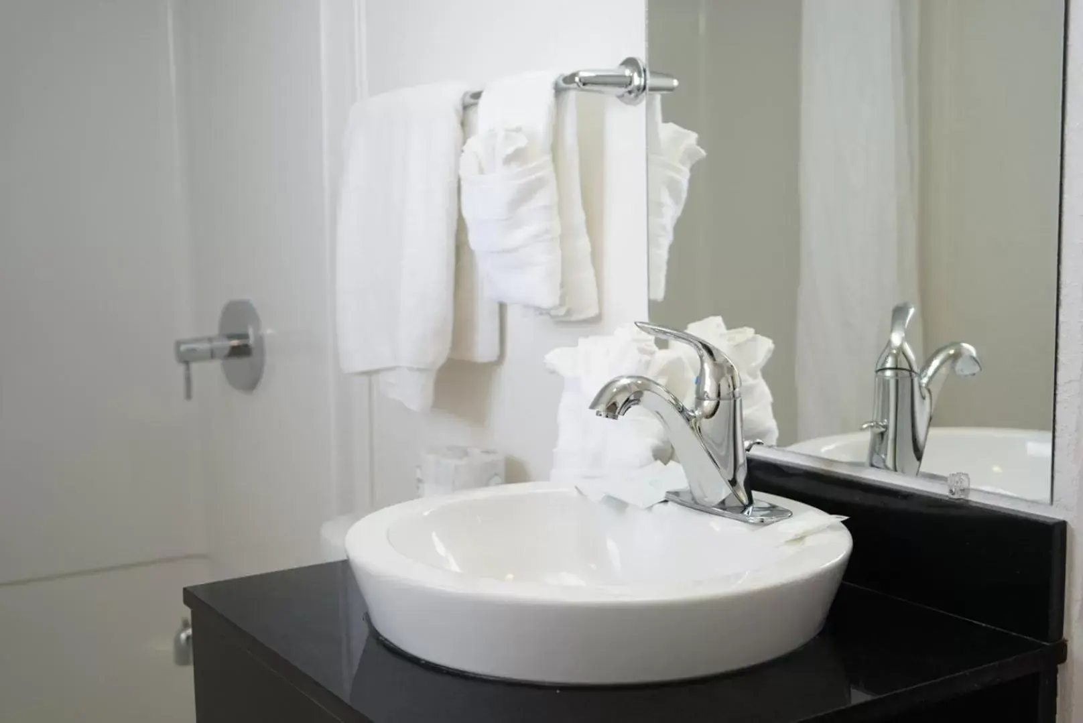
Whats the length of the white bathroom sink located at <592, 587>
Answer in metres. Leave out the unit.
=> 0.40
